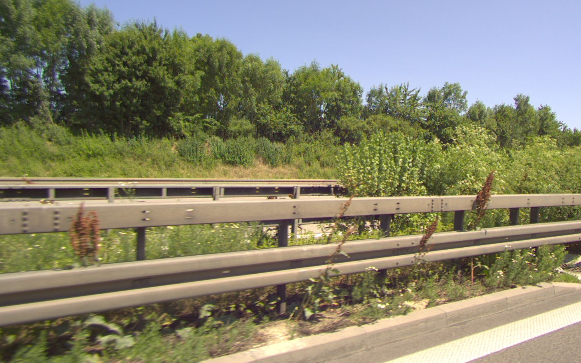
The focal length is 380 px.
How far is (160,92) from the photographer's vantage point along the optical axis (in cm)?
2769

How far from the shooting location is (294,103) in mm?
33547

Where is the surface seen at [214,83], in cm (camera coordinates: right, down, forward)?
(-584, -730, 2971)

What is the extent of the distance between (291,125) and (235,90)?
228 inches

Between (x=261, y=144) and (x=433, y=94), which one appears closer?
(x=261, y=144)

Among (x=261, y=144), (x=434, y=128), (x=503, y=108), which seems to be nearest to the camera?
(x=261, y=144)

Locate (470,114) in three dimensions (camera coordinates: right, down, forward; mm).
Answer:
(22047, -7846, 44146)

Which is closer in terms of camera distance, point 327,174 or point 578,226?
point 578,226

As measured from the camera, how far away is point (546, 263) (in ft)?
16.0

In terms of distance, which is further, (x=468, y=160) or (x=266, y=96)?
(x=266, y=96)

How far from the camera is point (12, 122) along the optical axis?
82.7 ft

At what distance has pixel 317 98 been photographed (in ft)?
128

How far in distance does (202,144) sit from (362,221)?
22308 millimetres

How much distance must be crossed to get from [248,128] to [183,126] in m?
5.04

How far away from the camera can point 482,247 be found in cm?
478

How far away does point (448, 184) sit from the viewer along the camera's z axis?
20.3 feet

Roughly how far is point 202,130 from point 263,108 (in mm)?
5103

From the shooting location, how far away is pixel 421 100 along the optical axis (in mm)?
41395

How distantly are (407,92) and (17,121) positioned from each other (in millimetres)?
35811

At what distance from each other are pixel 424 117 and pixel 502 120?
12.9 m

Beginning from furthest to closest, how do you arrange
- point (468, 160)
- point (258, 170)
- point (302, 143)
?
point (302, 143)
point (258, 170)
point (468, 160)

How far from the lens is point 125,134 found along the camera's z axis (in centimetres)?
2626

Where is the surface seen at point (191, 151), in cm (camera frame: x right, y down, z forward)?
(-682, -203, 2693)
